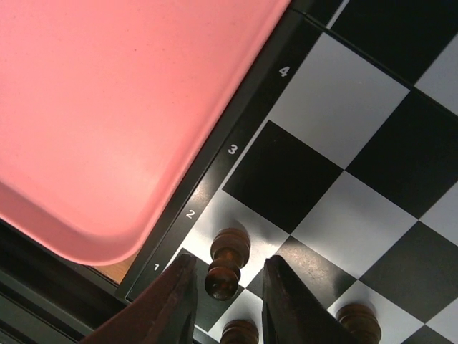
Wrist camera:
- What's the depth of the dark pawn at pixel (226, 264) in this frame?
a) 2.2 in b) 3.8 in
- b)
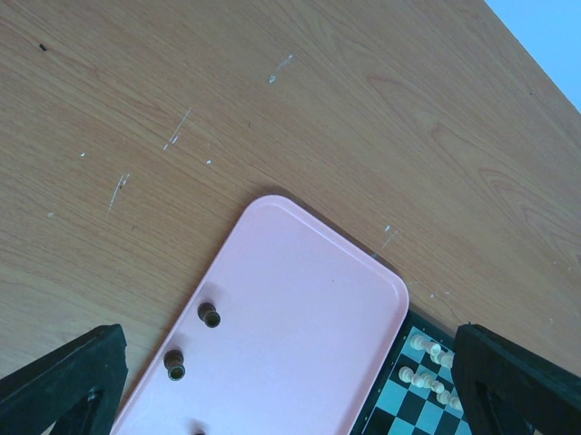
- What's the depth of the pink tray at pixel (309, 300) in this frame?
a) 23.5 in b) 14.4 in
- b)
